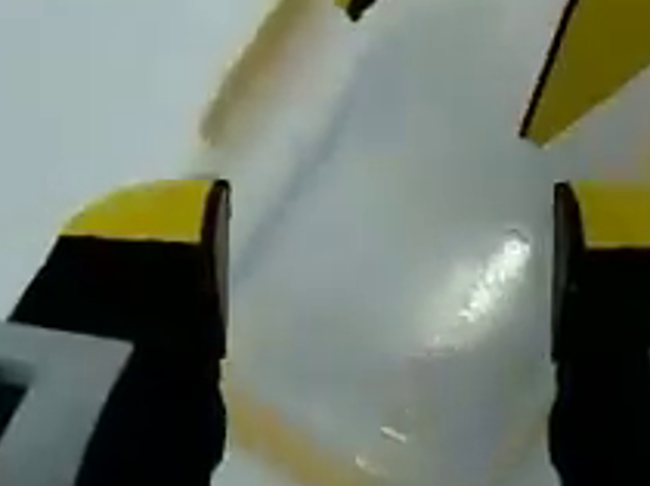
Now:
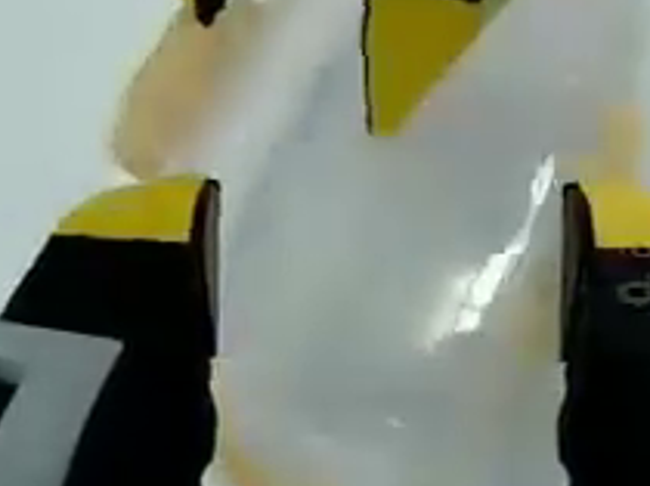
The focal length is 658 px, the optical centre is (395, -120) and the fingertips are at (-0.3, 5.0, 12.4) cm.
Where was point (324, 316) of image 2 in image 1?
[340, 307]
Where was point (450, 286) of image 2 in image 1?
[460, 280]
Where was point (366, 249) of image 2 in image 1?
[387, 237]
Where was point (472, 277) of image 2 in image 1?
[480, 271]
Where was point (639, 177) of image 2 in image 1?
out of view
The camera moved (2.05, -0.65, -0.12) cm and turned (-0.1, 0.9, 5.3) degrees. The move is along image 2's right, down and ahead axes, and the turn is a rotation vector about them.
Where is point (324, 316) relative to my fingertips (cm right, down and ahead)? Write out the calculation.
In image 1: (340, 307)
Lens distortion: too large to triangulate
Depth by eye: about 18.3 cm
Right of the camera: about -2.4 cm
Down from the camera: about 14.5 cm
From the fingertips = (right, down, depth) - fingertips = (-2.4, 14.5, 18.3) - (-0.3, 5.0, 12.4) = (-2.1, 9.5, 5.9) cm
Between the fingers? no
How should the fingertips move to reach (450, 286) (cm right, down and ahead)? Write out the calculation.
In image 1: (460, 280)
Lens distortion: too large to triangulate
Depth by eye: about 18.6 cm
Right of the camera: about 1.8 cm
Down from the camera: about 13.3 cm
From the fingertips = (right, down, depth) - fingertips = (1.8, 13.3, 18.6) - (-0.3, 5.0, 12.4) = (2.1, 8.3, 6.2) cm
Between the fingers? no
